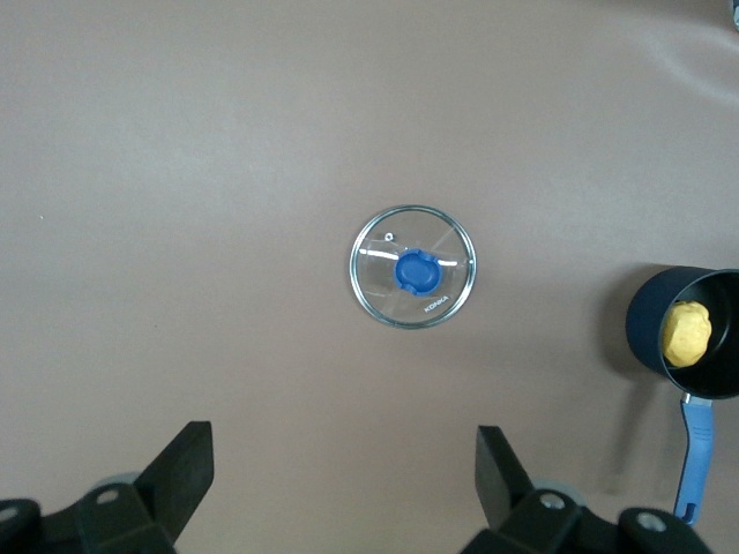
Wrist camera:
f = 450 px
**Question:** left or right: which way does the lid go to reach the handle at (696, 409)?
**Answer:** Right.

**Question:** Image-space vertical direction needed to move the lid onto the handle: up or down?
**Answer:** Down.

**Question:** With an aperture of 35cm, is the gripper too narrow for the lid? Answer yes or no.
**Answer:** No.

